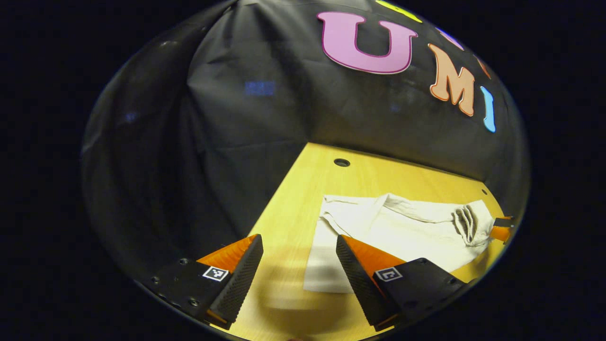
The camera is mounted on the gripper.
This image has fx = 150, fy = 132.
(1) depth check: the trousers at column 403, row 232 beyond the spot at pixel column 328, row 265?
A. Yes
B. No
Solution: A
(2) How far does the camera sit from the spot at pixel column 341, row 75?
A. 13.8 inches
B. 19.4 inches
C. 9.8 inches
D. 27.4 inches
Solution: A
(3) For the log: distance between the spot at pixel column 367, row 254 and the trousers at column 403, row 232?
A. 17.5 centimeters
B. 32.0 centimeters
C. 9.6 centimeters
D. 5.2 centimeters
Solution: A
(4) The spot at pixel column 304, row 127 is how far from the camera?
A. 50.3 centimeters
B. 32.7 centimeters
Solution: A
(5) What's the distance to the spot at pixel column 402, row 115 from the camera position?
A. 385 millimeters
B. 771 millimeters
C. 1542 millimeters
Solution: A
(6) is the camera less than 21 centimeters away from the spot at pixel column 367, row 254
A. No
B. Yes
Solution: B
